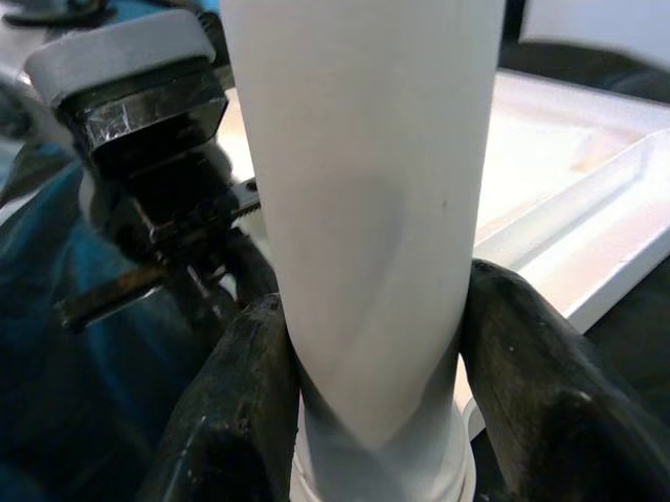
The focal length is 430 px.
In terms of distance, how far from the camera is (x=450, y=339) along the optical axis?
0.247 ft

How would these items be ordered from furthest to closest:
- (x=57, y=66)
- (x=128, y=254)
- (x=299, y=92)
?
(x=128, y=254) → (x=57, y=66) → (x=299, y=92)

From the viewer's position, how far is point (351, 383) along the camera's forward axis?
0.239 ft

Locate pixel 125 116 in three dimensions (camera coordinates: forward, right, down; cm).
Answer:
(10.1, -5.0, -3.1)

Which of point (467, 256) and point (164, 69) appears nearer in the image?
point (467, 256)

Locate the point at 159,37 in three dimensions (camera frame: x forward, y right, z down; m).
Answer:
(0.108, -0.045, -0.053)

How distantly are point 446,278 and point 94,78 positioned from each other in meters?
0.10

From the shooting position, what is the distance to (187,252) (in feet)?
0.47

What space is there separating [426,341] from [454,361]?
0.039 feet

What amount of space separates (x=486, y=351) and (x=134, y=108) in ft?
0.31

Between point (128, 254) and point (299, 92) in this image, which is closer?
point (299, 92)

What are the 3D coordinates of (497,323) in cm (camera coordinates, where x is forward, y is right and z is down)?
(6.8, 2.6, 1.3)

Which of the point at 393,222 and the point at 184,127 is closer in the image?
the point at 393,222

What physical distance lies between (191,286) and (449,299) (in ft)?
0.33

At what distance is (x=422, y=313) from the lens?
0.07 m

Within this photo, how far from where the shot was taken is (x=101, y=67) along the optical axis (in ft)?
0.34

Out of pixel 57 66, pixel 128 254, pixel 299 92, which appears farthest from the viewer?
pixel 128 254

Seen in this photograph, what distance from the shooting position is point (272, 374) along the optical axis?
0.07 meters

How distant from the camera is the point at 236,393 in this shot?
0.06 m

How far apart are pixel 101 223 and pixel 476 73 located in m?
0.13

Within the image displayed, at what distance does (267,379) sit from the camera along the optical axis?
64mm

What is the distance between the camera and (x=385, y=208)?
0.199 feet

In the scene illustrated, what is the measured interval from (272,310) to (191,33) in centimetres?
7.9
